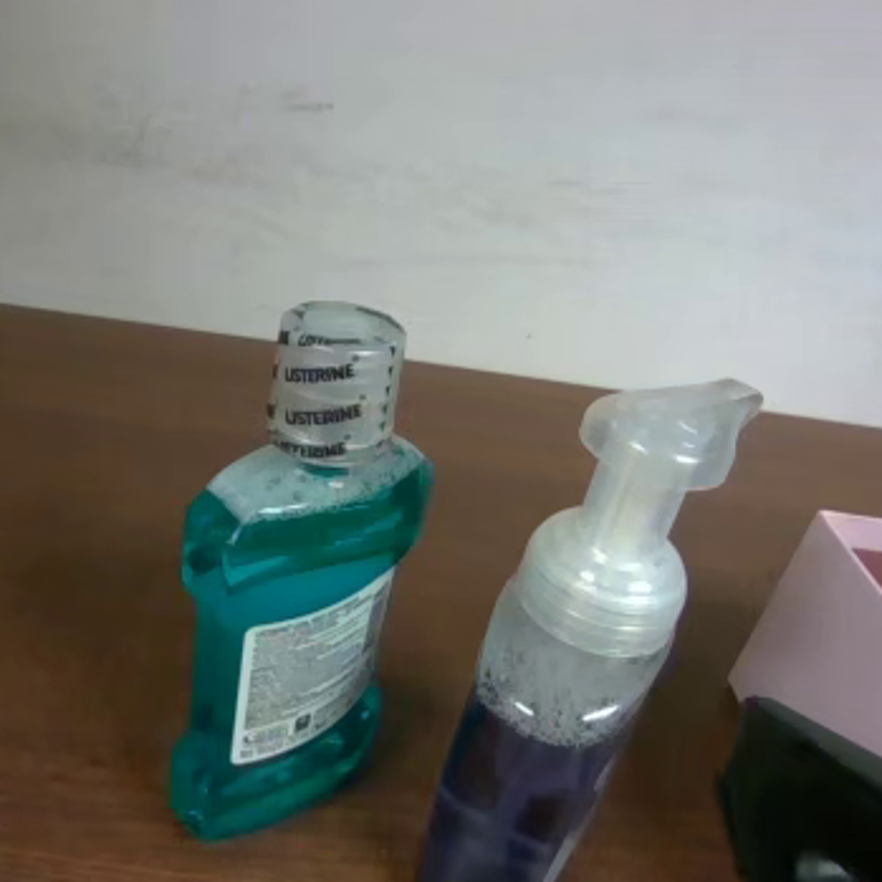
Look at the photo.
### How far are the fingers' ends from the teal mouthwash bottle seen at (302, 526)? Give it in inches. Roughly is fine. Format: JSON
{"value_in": 4}

